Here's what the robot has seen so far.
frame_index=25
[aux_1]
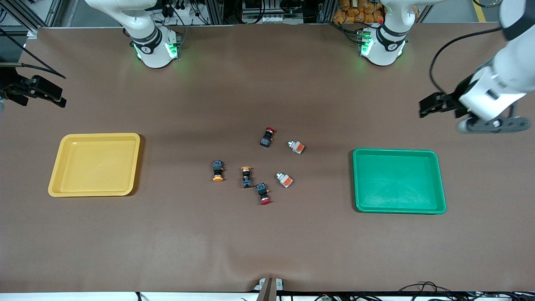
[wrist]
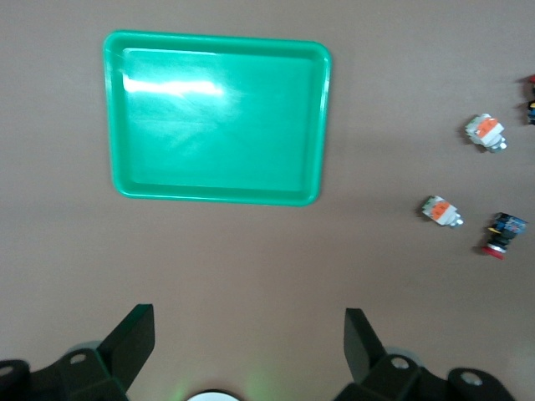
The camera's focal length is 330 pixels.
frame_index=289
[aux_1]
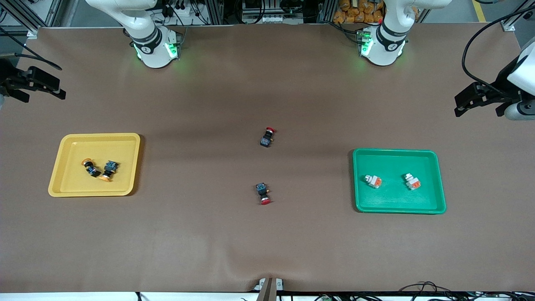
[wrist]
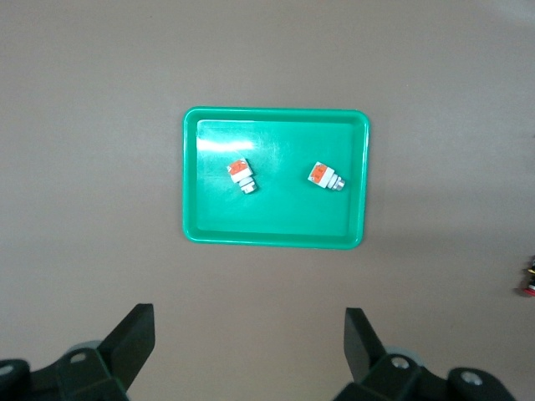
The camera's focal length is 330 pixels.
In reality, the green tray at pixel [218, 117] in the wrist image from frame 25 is 341 millimeters wide.
